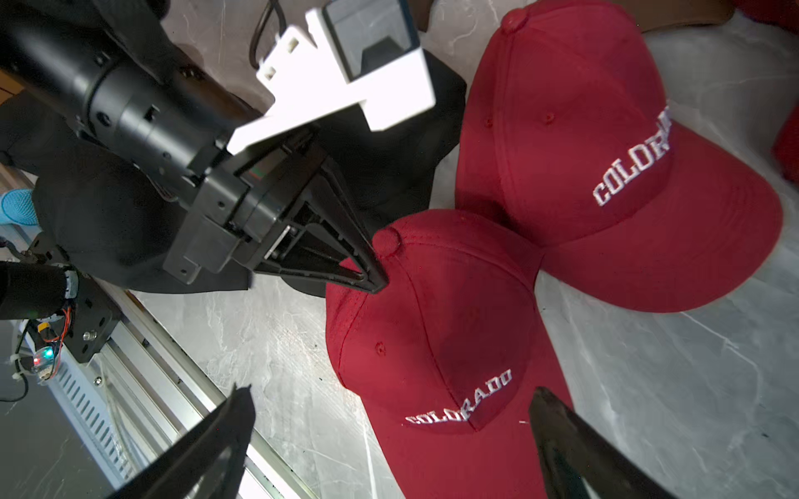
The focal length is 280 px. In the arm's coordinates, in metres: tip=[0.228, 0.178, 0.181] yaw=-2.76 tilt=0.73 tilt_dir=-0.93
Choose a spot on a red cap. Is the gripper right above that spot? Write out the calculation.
Red cap: pixel (439, 347)
Spot straight below the gripper: (419, 367)
Error right in the picture ≈ 0.012 m
Error up in the picture ≈ 0.010 m
Picture right, in the arm's axes = (cos(yaw), sin(yaw)) = (cos(-2.76), sin(-2.76)) = (-0.928, -0.372)
Picture up, in the arm's axes = (-sin(yaw), cos(yaw)) = (0.372, -0.928)
Move = error right × picture right + error up × picture up = 0.012 × (-0.928, -0.372) + 0.010 × (0.372, -0.928) = (-0.007, -0.014) m
New position = tip + move = (0.228, 0.178) + (-0.007, -0.014) = (0.221, 0.164) m
Distance to move = √((-0.007)² + (-0.014)²) = 0.016 m
Lined up (within 0.02 m)? 0.016 < 0.02, so yes
